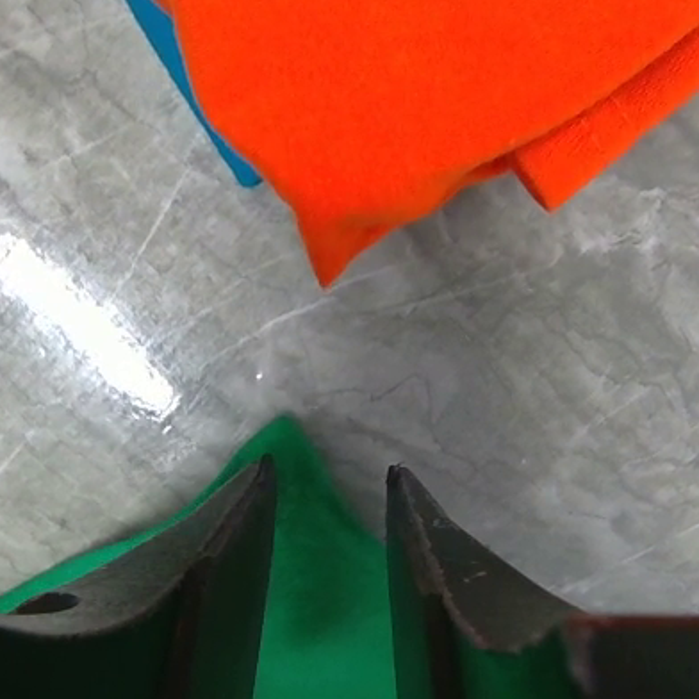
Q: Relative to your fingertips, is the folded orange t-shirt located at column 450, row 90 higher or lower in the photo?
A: higher
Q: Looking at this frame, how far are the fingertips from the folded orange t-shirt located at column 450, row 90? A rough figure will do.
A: 8 centimetres
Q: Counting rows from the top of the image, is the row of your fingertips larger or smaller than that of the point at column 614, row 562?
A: smaller
